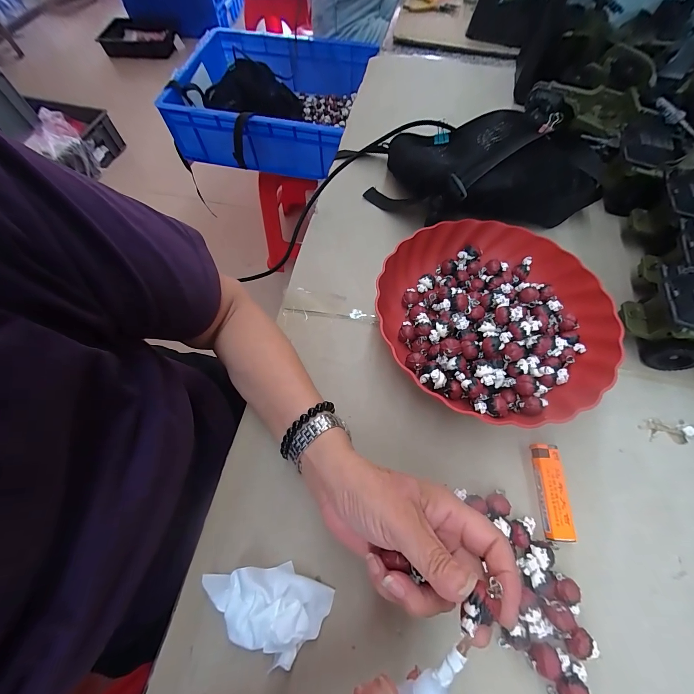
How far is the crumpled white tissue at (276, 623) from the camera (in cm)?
25.4
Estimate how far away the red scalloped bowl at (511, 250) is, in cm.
35.0
